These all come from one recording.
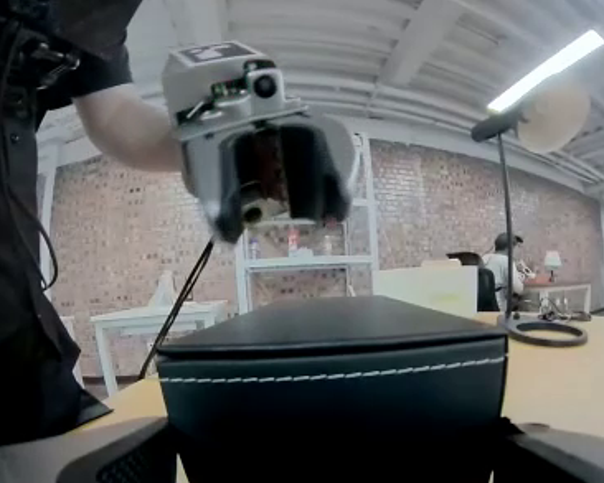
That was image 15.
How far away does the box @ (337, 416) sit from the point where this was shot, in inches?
2.2 inches

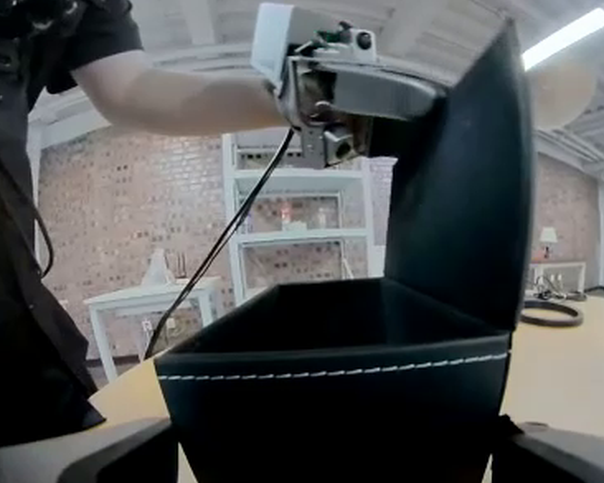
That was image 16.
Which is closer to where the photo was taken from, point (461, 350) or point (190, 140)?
point (461, 350)

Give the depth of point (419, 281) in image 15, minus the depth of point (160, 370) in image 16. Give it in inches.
14.8 inches

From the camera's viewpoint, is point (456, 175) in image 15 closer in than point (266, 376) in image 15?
no

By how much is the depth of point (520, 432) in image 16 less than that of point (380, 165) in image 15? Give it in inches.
102.8 inches

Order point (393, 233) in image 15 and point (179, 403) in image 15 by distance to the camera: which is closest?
point (179, 403) in image 15

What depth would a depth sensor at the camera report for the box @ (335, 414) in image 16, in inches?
2.4 inches

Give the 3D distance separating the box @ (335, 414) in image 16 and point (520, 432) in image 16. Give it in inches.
2.8 inches

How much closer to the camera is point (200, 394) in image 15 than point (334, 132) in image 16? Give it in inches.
6.2 inches

